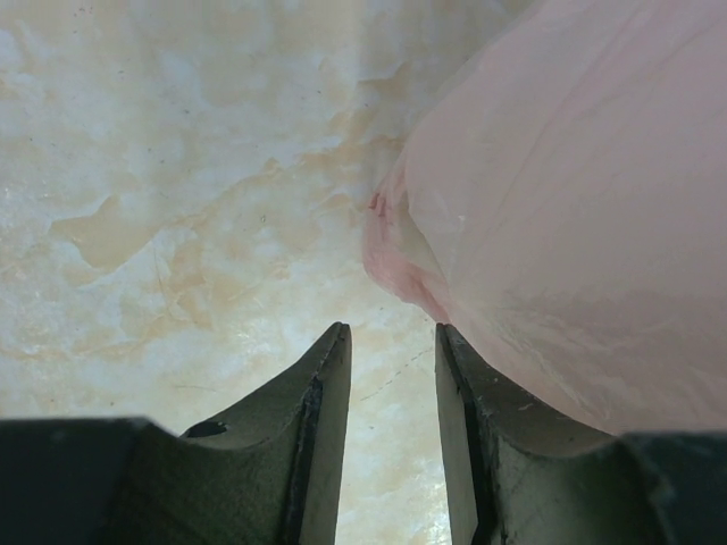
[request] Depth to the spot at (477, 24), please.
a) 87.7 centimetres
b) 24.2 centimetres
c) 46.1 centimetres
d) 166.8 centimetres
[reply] b
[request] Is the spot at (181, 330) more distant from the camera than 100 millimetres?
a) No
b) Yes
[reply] b
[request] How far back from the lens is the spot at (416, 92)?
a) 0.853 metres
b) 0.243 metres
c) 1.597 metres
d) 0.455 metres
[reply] b
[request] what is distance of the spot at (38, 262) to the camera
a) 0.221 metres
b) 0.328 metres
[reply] a
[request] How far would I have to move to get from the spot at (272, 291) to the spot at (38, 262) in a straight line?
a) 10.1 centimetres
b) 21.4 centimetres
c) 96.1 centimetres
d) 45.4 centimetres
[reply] a
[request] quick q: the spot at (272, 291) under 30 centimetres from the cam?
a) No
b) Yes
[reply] b
